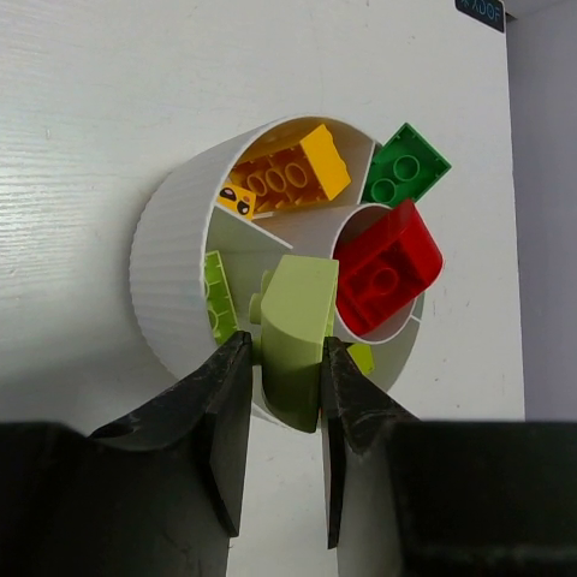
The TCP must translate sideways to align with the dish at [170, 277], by 2 inches left.
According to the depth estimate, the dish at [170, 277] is 8 inches from the camera.
